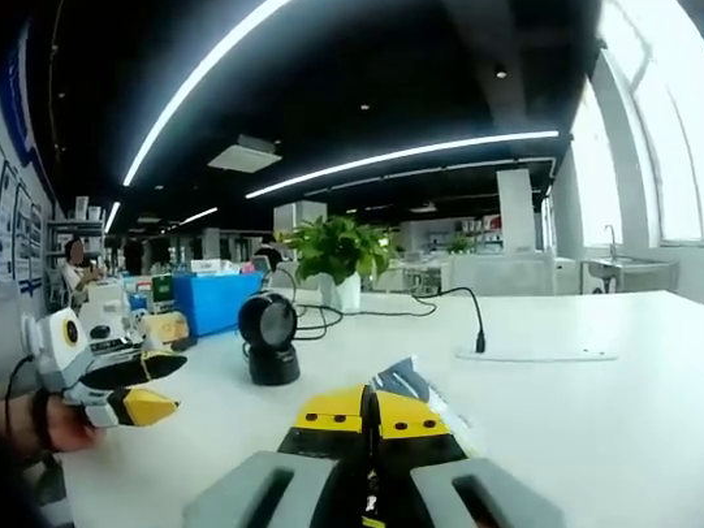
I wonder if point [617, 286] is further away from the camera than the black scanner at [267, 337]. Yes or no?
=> yes
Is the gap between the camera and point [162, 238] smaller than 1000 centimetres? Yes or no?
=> yes
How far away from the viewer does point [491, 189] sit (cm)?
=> 511.3 centimetres
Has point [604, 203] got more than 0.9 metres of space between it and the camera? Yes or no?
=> yes
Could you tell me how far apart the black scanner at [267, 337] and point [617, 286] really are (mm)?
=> 1862 millimetres
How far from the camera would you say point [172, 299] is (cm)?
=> 68.4 centimetres
